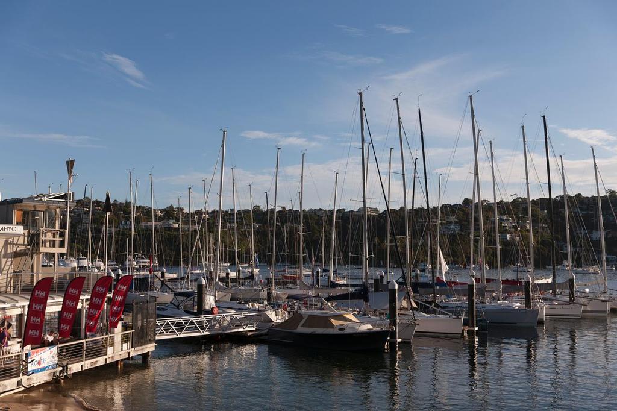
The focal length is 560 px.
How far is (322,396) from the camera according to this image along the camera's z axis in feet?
84.3

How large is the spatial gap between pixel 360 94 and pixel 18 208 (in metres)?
26.4

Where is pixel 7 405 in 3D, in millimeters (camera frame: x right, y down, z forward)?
(-10644, 7085, 19844)

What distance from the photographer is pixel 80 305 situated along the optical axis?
27672 mm

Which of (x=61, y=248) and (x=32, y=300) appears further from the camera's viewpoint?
(x=61, y=248)

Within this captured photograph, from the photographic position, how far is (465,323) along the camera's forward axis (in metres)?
42.7

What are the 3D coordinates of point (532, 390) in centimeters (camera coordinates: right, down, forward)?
(1063, 878, 2658)

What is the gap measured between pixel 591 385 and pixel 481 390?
5920mm

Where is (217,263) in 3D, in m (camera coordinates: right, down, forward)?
(-9.99, 6.34, 61.81)

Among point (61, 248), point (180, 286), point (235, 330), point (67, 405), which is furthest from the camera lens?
point (180, 286)

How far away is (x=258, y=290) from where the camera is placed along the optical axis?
62.4 meters

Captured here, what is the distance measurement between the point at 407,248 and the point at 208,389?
2653 cm

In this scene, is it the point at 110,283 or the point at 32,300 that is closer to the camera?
the point at 32,300

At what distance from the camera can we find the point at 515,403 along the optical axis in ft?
80.1

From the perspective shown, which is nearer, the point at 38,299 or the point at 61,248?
the point at 38,299

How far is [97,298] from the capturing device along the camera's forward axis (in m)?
26.6

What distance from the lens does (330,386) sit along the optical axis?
90.2 feet

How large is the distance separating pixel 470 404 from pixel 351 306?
22.3 m

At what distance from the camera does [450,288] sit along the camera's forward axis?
197 ft

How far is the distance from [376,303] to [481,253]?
1308cm

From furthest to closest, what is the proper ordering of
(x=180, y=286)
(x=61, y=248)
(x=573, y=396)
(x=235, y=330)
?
(x=180, y=286) → (x=235, y=330) → (x=61, y=248) → (x=573, y=396)

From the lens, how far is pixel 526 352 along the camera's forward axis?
36188mm

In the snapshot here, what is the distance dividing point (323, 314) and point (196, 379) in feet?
36.0
